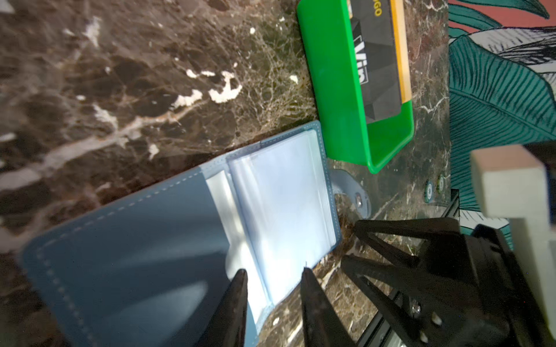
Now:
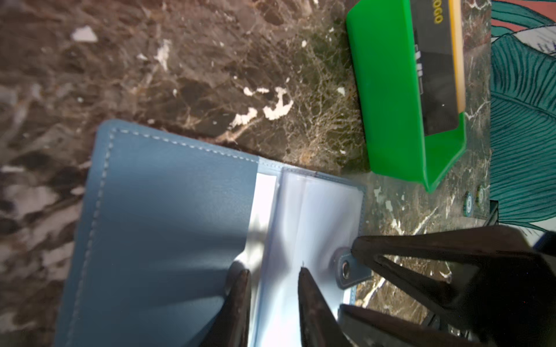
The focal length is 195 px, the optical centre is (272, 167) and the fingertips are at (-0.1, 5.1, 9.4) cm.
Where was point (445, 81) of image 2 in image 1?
[387, 71]
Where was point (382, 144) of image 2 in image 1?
[334, 132]
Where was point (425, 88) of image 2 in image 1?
[370, 78]
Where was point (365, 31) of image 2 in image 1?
[312, 22]
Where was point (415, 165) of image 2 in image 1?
[360, 147]
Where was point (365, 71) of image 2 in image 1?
[315, 62]
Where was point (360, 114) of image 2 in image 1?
[314, 102]
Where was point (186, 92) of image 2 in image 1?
[121, 71]
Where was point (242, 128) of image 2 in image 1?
[185, 109]
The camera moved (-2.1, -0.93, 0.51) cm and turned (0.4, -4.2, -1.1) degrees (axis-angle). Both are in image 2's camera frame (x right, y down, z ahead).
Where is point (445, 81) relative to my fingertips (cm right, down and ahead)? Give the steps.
Match in image 1: (387, 71)
Lens distortion: small
With the camera's turn undone = (387, 71) rotated by (-0.4, 4.2, 1.1) degrees = (409, 71)
Parallax in x = 409 - 445 = -36 px
Pixels from centre = 409 - 272 = 137 px
Depth = (focal length * move right - pixels from centre * move ahead) / parallax = (195 * (-2.1) - 137 * 0.51) / (-36) = (-409.5 - 69.87) / (-36) = -479.37 / (-36) = 13.3 cm
Right of the camera ≈ 11.9 cm
Down from the camera ≈ -5.5 cm
From the fingertips = (right, down, depth) - fingertips = (11.9, -5.5, 13.3) - (-0.1, 5.1, 9.4) = (12.0, -10.6, 3.9) cm
Would the fingertips close on that exact spot? no
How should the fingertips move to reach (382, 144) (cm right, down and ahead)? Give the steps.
Match in image 1: (334, 132)
Lens distortion: small
With the camera's turn undone = (334, 132) rotated by (-0.4, 4.2, 1.1) degrees = (351, 134)
Parallax in x = 351 - 382 = -31 px
Pixels from centre = 351 - 272 = 79 px
Depth = (focal length * move right - pixels from centre * move ahead) / parallax = (195 * (-2.1) - 79 * 0.51) / (-31) = (-409.5 - 40.29) / (-31) = -449.79 / (-31) = 14.5 cm
Right of the camera = (x - centre x) * depth / focal length = (382 - 272) * 14.5 / 195 = 8.2 cm
Down from the camera = (y - centre y) * depth / focal length = (144 - 167) * 14.5 / 195 = -1.7 cm
From the fingertips = (right, down, depth) - fingertips = (8.2, -1.7, 14.5) - (-0.1, 5.1, 9.4) = (8.3, -6.8, 5.1) cm
Would the fingertips close on that exact spot? no
